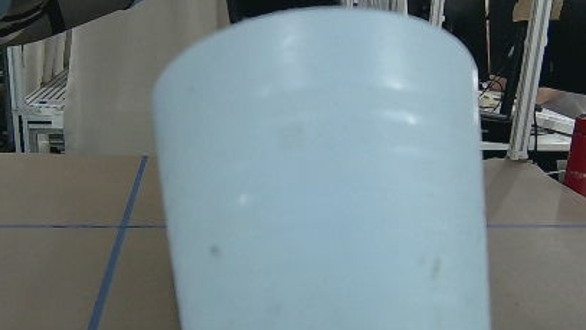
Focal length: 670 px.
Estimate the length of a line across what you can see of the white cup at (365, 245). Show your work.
Physical span ≈ 7.0 cm
Edge pixels: (172, 257), (483, 238)
Span in pixels = √((483 - 172)² + (257 - 238)²) = 312 px
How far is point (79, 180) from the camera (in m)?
1.14
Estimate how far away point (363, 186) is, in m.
0.13
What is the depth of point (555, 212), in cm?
111.7
